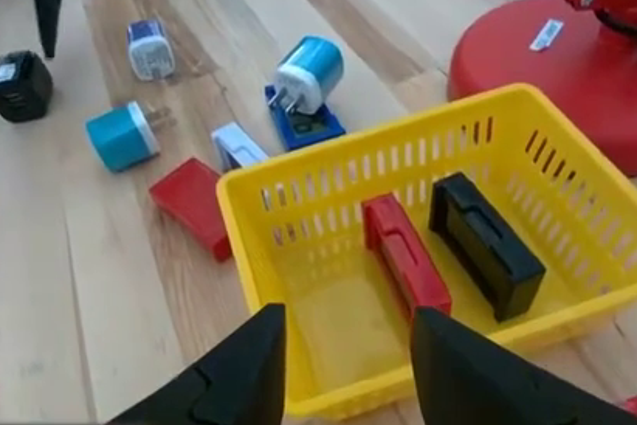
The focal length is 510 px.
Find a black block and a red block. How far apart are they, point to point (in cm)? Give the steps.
Black block: pixel (485, 244), depth ≈ 21.1 cm
Red block: pixel (405, 256), depth ≈ 21.1 cm
Difference across the image ≈ 3.4 cm
Depth difference = 21.1 − 21.1 = 0.0 cm
Distance = √(difference across the image² + depth difference²) = √(3.4² + 0.0²) = 3.4 cm
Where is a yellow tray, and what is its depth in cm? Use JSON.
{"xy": [612, 224], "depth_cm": 20.0}
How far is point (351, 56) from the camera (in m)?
0.36
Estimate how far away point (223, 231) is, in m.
0.26
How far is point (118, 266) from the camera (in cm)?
27.4
